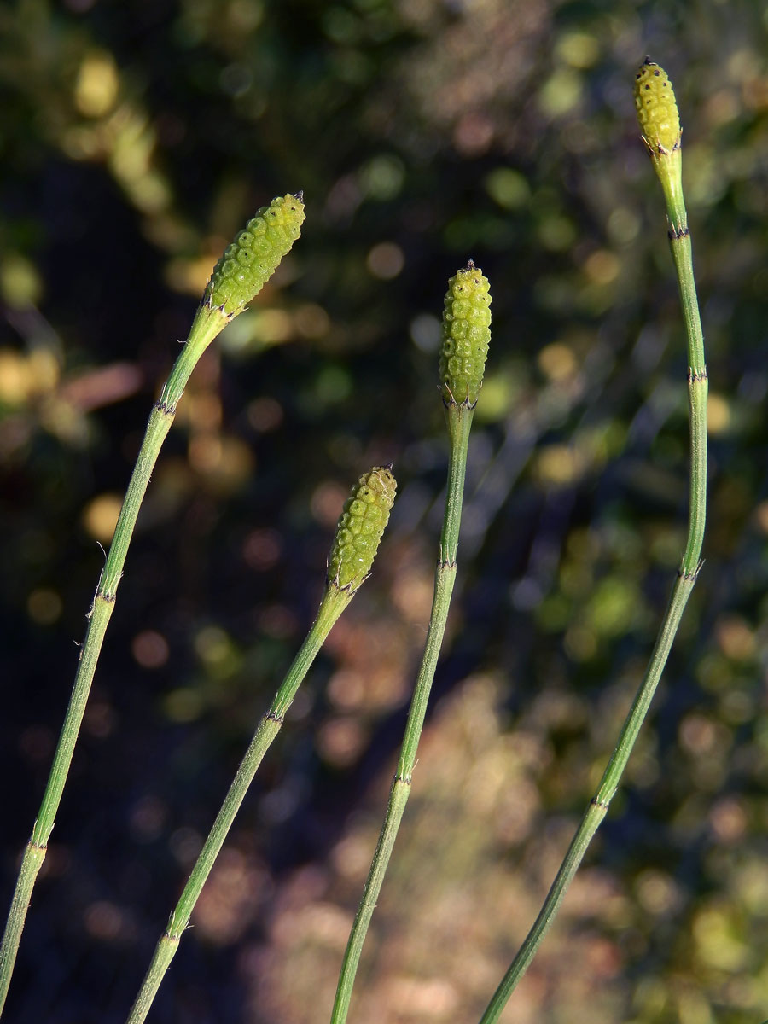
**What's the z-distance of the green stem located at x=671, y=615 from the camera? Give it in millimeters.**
The camera is 203 millimeters from the green stem located at x=671, y=615.

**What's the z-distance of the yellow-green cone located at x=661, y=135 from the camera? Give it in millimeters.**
The camera is 209 millimeters from the yellow-green cone located at x=661, y=135.

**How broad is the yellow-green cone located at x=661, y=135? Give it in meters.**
Close to 0.005 meters.

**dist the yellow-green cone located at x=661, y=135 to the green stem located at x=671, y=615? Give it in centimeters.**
Close to 6.3 centimeters.

